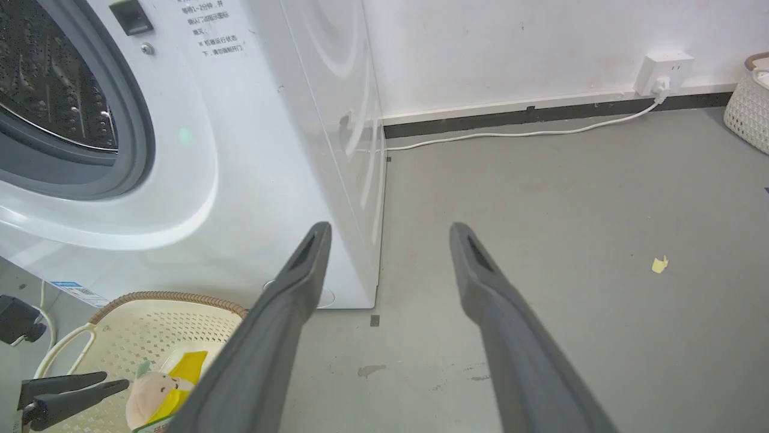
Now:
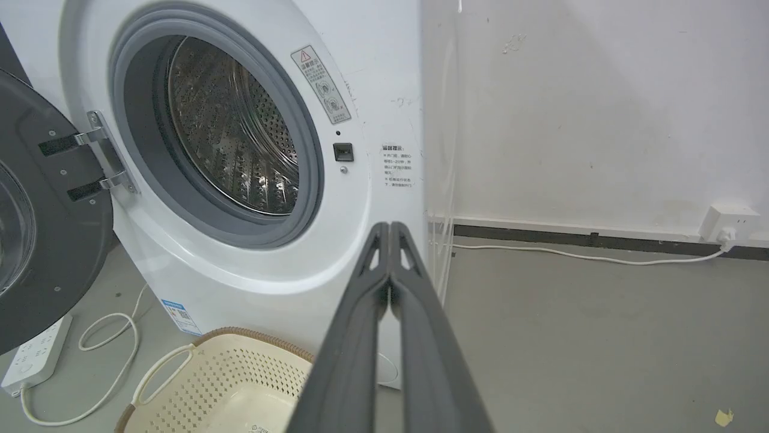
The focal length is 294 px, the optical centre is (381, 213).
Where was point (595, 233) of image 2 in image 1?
[531, 107]
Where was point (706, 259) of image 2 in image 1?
[640, 115]
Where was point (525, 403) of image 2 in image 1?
hidden
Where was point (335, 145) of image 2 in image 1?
[114, 8]
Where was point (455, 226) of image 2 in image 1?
[386, 127]
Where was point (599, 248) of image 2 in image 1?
[537, 123]
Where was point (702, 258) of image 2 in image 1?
[637, 115]
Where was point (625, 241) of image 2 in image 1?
[562, 110]
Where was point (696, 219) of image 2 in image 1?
[630, 73]
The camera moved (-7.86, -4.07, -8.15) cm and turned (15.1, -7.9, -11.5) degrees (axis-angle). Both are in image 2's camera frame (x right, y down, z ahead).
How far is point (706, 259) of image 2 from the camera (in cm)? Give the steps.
In image 1: (640, 115)
Lens distortion: too large to triangulate
Estimated depth: about 73.6 cm
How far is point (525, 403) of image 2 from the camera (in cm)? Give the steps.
In image 1: hidden, so can't triangulate
Estimated depth: about 52.7 cm
